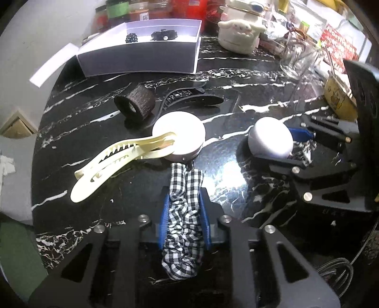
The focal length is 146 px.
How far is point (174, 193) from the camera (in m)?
0.106
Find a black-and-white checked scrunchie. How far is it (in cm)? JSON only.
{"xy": [184, 228], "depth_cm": 9.8}
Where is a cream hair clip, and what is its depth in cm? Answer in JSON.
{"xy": [118, 158], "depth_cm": 12.2}
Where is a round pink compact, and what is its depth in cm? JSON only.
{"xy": [179, 135], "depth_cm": 13.2}
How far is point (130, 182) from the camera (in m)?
0.133
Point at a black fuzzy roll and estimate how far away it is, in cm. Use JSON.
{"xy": [135, 101], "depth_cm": 13.4}
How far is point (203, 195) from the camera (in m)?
0.107
